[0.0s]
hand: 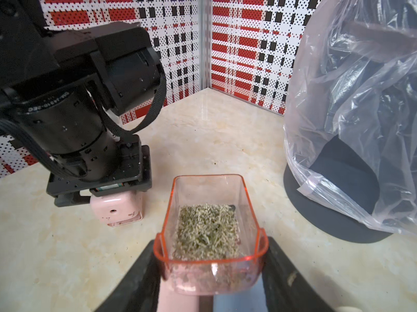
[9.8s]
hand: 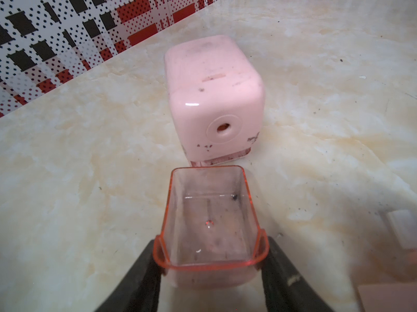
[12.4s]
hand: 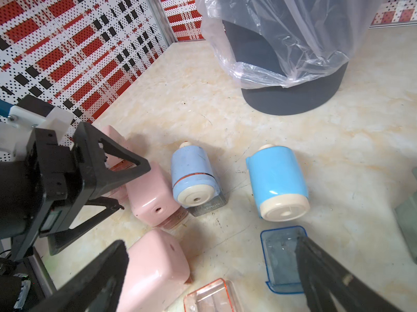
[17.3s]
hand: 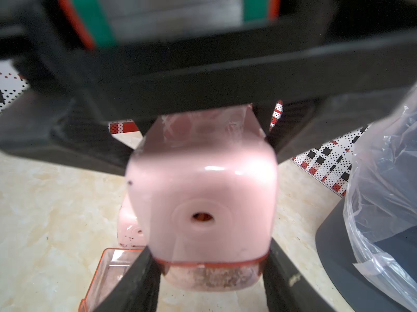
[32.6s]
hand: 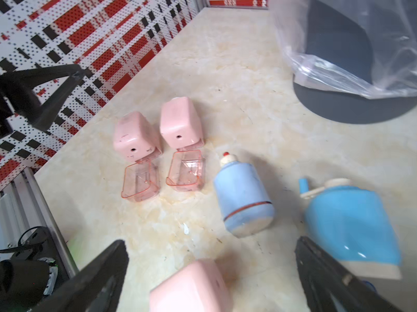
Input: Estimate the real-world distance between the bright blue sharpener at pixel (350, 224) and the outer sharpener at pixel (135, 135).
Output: 294 millimetres
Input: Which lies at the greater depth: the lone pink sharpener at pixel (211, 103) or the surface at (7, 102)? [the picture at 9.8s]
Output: the surface at (7, 102)
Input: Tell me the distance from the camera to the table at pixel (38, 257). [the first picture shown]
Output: 262 millimetres
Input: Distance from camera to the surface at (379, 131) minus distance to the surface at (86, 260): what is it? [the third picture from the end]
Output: -40 millimetres
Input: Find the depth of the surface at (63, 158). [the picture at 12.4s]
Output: 145 millimetres
